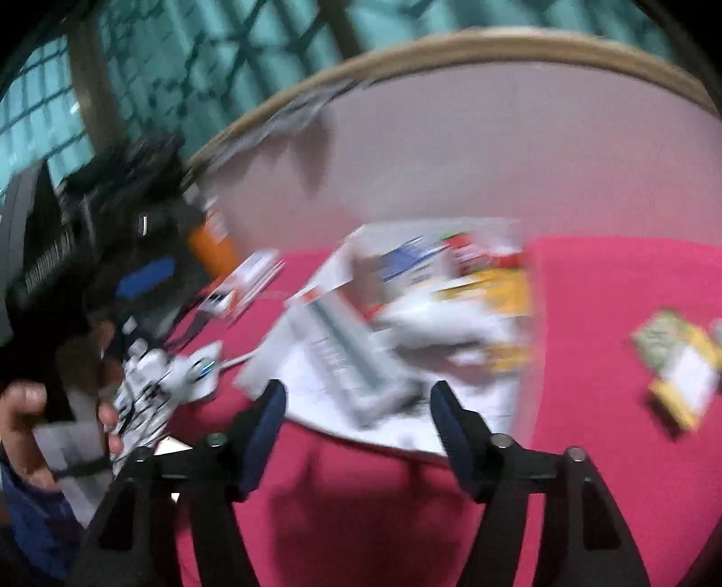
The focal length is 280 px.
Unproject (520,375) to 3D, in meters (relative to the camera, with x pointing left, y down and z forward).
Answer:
(-0.139, 0.053, 0.202)

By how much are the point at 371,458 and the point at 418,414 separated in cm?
5.2

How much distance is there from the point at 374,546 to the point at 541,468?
146mm

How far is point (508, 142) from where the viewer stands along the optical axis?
269 millimetres

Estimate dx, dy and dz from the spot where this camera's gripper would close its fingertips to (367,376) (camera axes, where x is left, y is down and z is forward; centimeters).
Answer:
(-0.7, 1.1, 7.2)

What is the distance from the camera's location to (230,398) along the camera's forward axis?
299 millimetres

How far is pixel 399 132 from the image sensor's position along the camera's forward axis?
1.039ft

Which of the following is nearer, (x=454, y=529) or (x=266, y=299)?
(x=454, y=529)

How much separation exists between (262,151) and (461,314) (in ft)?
1.366

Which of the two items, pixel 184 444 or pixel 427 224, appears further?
pixel 427 224

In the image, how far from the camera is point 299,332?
339 millimetres

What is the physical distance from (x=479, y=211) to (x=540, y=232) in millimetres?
100

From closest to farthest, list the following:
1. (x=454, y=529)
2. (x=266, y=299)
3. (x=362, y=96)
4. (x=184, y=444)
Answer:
(x=454, y=529)
(x=184, y=444)
(x=362, y=96)
(x=266, y=299)

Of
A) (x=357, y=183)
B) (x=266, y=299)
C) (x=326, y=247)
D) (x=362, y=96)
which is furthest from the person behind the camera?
(x=326, y=247)

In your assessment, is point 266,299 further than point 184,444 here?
Yes

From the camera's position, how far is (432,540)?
13.3 cm

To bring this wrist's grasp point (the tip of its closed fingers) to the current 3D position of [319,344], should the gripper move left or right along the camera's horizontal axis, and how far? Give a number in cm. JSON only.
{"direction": "left", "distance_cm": 3.3}

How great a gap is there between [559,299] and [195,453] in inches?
12.82

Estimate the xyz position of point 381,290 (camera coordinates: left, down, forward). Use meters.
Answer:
(-0.025, -0.021, 0.272)

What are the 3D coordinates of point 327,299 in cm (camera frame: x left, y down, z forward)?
(2.9, -1.3, 28.0)

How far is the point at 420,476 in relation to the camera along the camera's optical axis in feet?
0.570

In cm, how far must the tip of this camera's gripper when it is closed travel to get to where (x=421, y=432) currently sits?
10.3

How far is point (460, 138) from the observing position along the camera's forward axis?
0.960 ft

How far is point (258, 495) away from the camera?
19.5 centimetres

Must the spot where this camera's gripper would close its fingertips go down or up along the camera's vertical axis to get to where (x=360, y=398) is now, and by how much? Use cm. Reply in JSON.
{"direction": "down", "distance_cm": 2.7}

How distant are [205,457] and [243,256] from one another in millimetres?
598

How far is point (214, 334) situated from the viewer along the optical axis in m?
0.414
